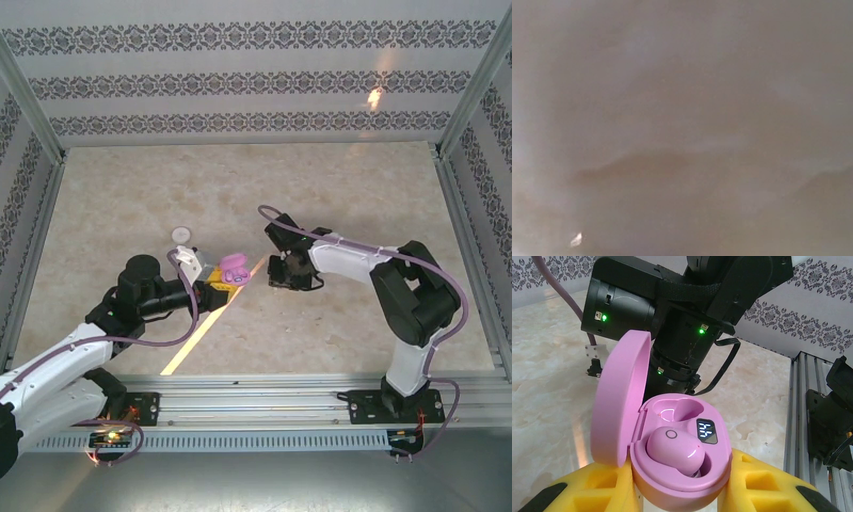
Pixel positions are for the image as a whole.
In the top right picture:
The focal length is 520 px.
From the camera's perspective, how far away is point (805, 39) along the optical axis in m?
0.082

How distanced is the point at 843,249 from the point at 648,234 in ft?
0.113

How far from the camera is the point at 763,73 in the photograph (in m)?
0.084

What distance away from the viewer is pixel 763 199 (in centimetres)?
9.2

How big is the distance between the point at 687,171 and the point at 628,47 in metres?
0.024

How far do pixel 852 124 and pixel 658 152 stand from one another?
1.27 inches

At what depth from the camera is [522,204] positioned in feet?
0.327

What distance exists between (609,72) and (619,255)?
0.036 metres

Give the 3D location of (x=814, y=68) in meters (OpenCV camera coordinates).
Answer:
(0.021, -0.009, 0.083)

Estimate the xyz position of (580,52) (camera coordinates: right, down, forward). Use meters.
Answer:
(-0.018, -0.013, 0.088)

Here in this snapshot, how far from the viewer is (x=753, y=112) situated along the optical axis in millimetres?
87

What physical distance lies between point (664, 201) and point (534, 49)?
3.6 cm

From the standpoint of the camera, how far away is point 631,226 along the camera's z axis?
9.7cm

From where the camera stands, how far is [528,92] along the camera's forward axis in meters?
0.092

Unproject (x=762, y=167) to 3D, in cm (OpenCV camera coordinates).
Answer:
(1.3, 0.7, 9.0)

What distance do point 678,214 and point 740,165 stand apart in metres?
0.015

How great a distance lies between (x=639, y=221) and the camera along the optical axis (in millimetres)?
97

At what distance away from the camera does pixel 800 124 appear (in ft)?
0.283
